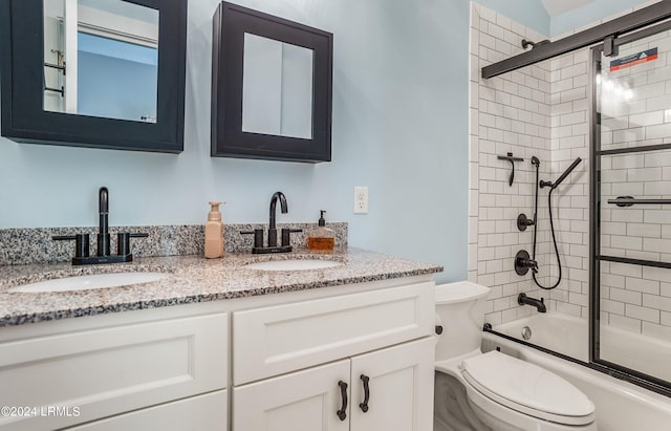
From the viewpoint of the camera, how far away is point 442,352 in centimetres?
171

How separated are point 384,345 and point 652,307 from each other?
1854mm

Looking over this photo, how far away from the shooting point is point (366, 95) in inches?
69.3

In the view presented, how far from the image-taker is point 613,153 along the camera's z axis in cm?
185

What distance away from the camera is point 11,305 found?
70 cm

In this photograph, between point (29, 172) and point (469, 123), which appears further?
point (469, 123)

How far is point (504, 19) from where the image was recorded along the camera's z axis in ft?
7.70

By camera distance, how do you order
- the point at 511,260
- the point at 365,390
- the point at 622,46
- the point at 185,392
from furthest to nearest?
the point at 511,260, the point at 622,46, the point at 365,390, the point at 185,392

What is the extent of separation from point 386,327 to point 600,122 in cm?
163

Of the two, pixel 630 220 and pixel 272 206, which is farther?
pixel 630 220

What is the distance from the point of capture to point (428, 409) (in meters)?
1.21

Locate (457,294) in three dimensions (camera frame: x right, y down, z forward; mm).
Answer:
(615, 396, 1821)

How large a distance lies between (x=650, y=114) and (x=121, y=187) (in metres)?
2.50

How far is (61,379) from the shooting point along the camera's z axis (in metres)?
0.70

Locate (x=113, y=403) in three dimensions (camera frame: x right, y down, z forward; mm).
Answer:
(-453, 383, 739)

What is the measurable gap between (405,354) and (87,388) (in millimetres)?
831

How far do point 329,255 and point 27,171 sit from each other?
3.35 feet

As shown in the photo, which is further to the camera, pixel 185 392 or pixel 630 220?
pixel 630 220

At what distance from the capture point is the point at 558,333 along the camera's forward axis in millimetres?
2398

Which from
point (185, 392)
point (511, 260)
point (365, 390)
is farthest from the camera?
point (511, 260)

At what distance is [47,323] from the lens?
2.25ft

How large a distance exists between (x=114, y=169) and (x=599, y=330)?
227 centimetres

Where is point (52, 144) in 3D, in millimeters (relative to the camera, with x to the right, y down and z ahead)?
(-879, -222, 1126)
